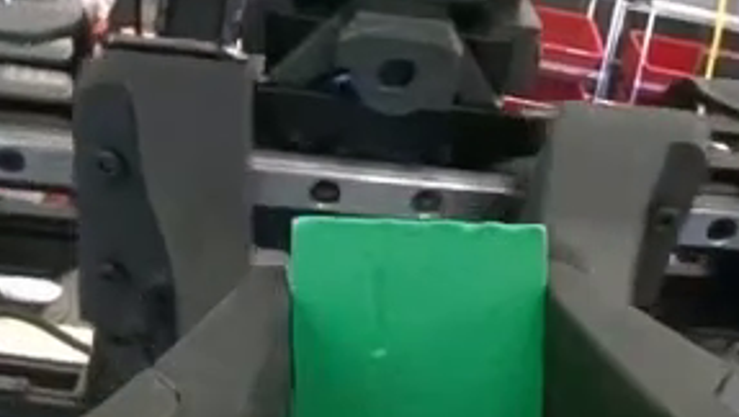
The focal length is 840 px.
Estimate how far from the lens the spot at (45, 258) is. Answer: I'd estimate 6.9 in.
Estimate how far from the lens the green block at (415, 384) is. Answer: I'd estimate 3.9 in.
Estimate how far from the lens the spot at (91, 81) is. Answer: I'd estimate 5.4 in.
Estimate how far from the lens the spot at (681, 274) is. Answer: I'd estimate 7.5 in.
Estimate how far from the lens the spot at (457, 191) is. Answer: I'd estimate 6.6 in.
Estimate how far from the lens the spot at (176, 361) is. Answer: I'd estimate 3.0 in.
